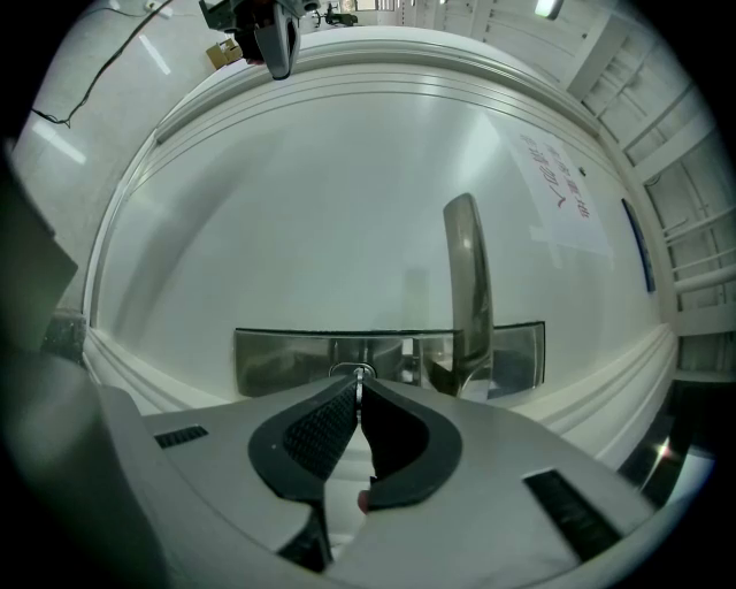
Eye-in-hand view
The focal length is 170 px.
Tell me the distance from the viewpoint to the surface at column 484, row 361. Answer in centimetres. Answer: Approximately 8.1 centimeters.
Hey, which is nearer the camera, the steel lock plate @ column 288, row 359 or the white door @ column 323, row 219? Answer: The steel lock plate.
What's the length of the vector from the steel lock plate @ column 288, row 359 to the white door @ column 323, row 219? Answer in centimetres. Answer: The distance is about 14.7 centimeters.
Is the surface at column 345, row 174 farther from the camera than the surface at column 244, row 380, or is it the other way around? Answer: The surface at column 345, row 174 is more distant.
